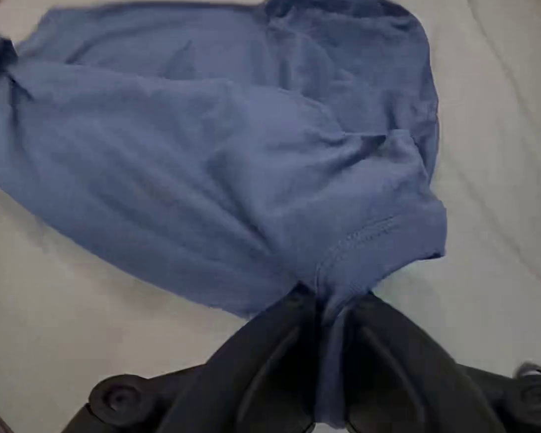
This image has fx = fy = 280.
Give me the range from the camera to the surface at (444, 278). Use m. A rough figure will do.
0.18 m

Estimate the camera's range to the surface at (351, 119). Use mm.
195 mm

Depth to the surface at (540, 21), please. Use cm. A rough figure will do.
26 cm

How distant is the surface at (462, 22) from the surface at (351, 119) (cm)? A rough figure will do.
27 cm

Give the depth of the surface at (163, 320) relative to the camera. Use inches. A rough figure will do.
7 in

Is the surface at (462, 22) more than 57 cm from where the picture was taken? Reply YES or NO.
NO

